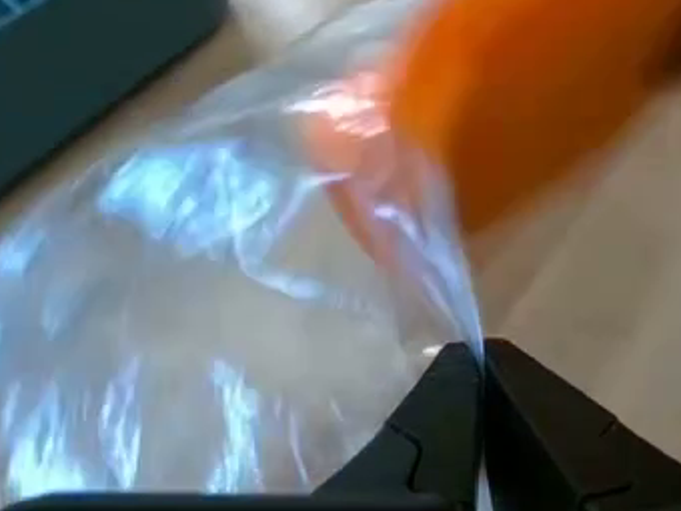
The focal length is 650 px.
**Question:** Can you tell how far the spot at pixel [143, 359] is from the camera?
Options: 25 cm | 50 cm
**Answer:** 25 cm

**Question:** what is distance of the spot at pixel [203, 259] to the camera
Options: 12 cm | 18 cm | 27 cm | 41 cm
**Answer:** 27 cm

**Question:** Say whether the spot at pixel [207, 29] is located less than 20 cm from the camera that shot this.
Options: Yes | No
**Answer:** No

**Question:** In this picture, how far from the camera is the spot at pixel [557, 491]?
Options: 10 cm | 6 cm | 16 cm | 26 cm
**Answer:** 6 cm

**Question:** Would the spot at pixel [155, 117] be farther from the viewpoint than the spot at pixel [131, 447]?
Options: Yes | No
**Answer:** Yes

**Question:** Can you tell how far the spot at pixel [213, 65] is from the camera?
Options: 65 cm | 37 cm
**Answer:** 37 cm

